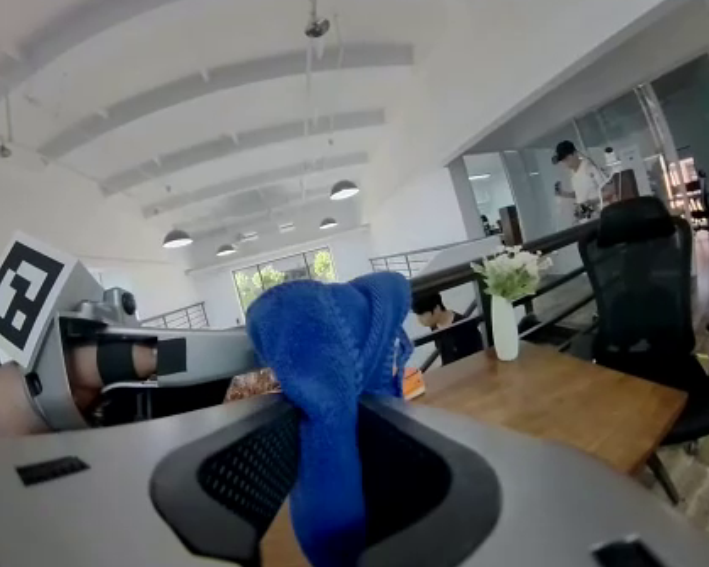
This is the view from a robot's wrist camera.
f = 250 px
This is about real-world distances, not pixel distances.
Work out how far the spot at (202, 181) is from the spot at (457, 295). 5.10 m
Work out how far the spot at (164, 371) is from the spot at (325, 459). 0.10 m
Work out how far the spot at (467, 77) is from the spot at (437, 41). 0.73 m
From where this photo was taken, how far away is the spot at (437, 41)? 2.36 m
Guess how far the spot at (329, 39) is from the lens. 2.28 m
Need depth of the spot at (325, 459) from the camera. 0.09 m
